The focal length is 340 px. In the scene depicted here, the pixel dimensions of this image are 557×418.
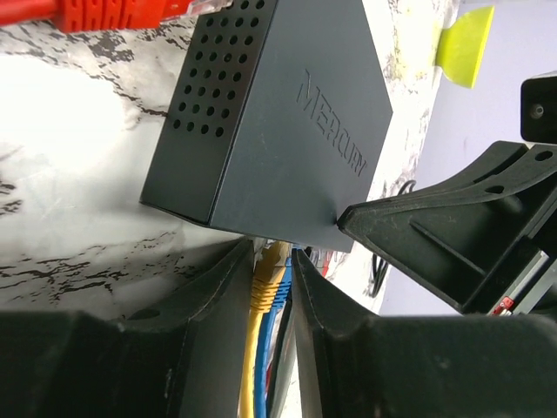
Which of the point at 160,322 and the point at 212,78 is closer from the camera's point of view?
the point at 160,322

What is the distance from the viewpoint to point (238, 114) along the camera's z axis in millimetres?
85

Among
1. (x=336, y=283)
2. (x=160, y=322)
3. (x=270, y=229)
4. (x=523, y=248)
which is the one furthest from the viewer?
(x=336, y=283)

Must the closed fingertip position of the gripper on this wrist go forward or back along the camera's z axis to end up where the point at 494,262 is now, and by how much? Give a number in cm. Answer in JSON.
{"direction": "forward", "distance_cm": 2.6}

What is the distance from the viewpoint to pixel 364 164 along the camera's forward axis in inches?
7.74

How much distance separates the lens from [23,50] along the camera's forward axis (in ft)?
0.205

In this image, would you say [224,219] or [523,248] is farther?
[523,248]

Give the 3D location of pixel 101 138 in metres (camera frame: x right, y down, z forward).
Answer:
(-0.043, -0.018, 0.080)

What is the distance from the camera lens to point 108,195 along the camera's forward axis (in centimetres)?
8.6

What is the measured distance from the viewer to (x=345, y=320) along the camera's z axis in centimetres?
7.1

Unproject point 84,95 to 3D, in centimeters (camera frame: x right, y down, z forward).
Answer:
(-4.3, -2.6, 7.4)

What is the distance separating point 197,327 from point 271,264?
7.4 cm

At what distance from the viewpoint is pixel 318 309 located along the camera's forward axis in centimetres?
7.9

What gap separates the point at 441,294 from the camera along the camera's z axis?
7.11 inches

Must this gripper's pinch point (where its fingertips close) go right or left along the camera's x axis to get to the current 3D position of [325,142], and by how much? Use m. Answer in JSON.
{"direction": "right", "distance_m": 0.025}

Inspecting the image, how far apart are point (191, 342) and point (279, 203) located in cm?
5.6

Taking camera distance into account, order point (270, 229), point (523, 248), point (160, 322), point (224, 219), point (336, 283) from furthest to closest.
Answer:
point (336, 283)
point (523, 248)
point (270, 229)
point (224, 219)
point (160, 322)

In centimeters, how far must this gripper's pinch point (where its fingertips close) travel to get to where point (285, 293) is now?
2.0

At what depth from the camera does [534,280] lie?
6.76 inches

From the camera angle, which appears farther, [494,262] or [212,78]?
[494,262]

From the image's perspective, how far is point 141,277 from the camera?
4.05 inches

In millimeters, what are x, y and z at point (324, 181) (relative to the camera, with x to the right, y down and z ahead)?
(19, -14, 146)

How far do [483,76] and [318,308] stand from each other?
72.2cm

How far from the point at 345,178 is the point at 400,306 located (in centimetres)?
63.5

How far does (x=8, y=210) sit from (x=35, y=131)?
0.016 metres

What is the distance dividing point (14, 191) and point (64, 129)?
0.053 ft

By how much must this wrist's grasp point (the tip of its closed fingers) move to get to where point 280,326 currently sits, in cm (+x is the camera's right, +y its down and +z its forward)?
(0.6, 4.4, 4.0)
